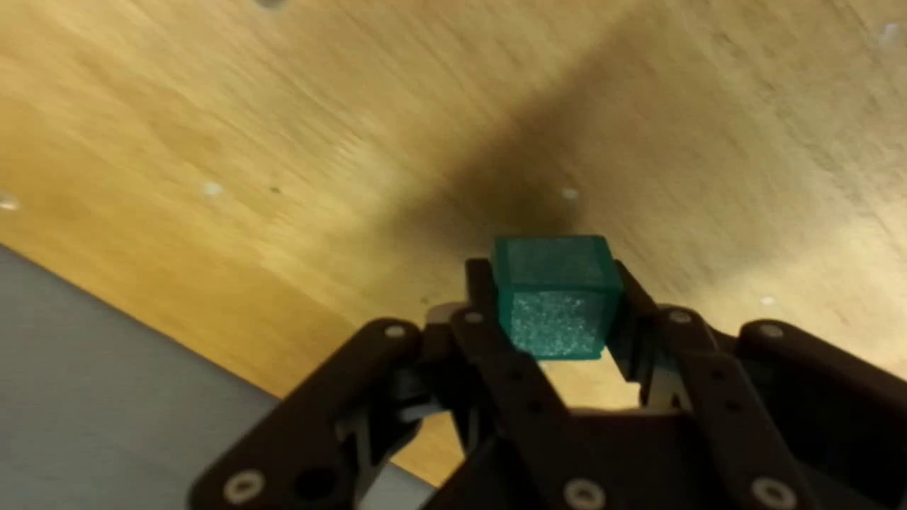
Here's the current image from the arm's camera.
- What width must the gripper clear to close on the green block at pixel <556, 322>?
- 0.034 m
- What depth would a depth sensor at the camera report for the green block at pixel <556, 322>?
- 0.148 m
